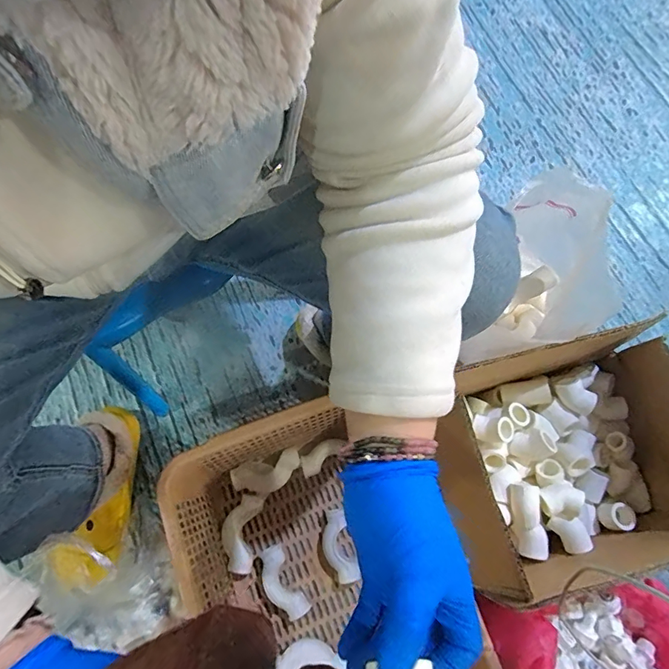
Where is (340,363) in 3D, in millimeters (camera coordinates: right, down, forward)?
(4, 19, 291)

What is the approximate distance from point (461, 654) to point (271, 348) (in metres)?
0.586

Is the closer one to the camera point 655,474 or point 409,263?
point 409,263

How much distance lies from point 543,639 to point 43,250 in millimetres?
640

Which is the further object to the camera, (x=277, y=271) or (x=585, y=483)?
(x=585, y=483)

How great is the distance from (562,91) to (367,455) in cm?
106.3

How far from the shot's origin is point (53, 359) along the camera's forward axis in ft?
1.310

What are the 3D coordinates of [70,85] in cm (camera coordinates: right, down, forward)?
(-8.6, -8.1, 14.4)

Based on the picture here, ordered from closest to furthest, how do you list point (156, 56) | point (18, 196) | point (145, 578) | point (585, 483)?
point (156, 56)
point (18, 196)
point (145, 578)
point (585, 483)

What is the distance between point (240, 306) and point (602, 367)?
0.593m

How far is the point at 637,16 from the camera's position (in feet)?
3.424

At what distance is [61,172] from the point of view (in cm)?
19.7

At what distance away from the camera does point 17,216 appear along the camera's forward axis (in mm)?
178

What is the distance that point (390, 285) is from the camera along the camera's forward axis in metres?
0.270

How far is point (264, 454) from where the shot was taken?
2.233 ft

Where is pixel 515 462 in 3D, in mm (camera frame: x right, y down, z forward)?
(248, 175, 609)

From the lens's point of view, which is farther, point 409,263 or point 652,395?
point 652,395

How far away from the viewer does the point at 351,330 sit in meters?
0.285

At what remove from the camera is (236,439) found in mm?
611

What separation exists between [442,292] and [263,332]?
551 mm

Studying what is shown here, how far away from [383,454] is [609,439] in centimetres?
52.6

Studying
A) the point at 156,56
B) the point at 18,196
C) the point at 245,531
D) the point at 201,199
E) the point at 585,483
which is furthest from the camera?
the point at 245,531

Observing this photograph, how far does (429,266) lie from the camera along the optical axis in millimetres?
273
